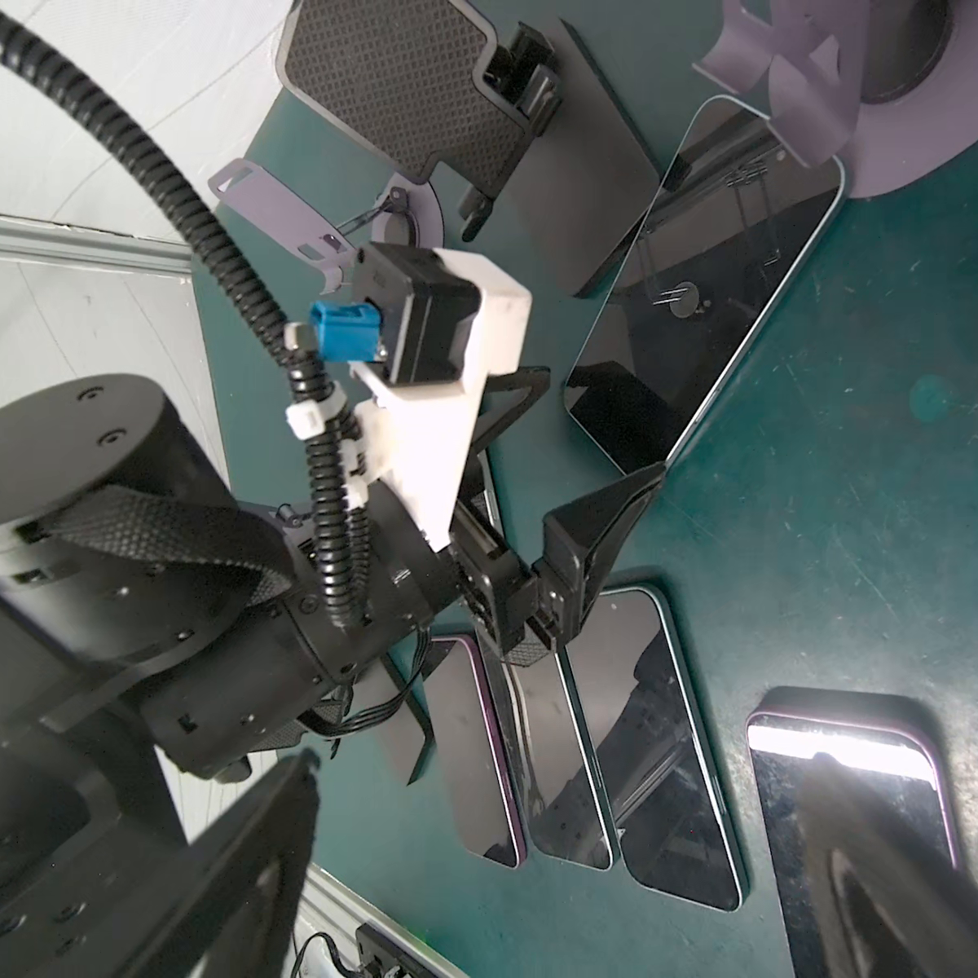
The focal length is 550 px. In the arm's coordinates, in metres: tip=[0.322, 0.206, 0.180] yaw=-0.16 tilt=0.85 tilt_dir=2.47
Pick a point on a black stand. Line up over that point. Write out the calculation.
Black stand: at (392, 84)
Spot straight below the gripper: (853, 581)
Error right in the picture: about -0.138 m
Error up in the picture: about 0.179 m
Picture right, in the arm's axes = (cos(yaw), sin(yaw)) = (cos(-0.16), sin(-0.16)) = (0.987, -0.159)
Picture up, in the arm's axes = (-sin(yaw), cos(yaw)) = (0.159, 0.987)
Move = error right * picture right + error up * picture up = -0.138 * (0.987, -0.159) + 0.179 * (0.159, 0.987) = (-0.108, 0.199) m
Goal = tip + move = (0.322, 0.206) + (-0.108, 0.199) = (0.214, 0.405) m
Length of the move = sqrt((-0.108)^2 + 0.199^2) = 0.226 m
Already lined up (within 0.02 m)? 0.226 >= 0.02, so no
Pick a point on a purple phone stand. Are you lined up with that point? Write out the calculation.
Purple phone stand: at (950, 111)
Spot straight below the gripper: (853, 581)
Error right in the picture: about 0.024 m
Error up in the picture: about 0.151 m
Picture right, in the arm's axes = (cos(yaw), sin(yaw)) = (cos(-0.16), sin(-0.16)) = (0.987, -0.159)
Picture up, in the arm's axes = (-sin(yaw), cos(yaw)) = (0.159, 0.987)
Move = error right * picture right + error up * picture up = 0.024 * (0.987, -0.159) + 0.151 * (0.159, 0.987) = (0.048, 0.145) m
Goal = tip + move = (0.322, 0.206) + (0.048, 0.145) = (0.370, 0.351) m
Length of the move = sqrt(0.048^2 + 0.145^2) = 0.153 m
Lined up (within 0.02 m)? 0.153 >= 0.02, so no
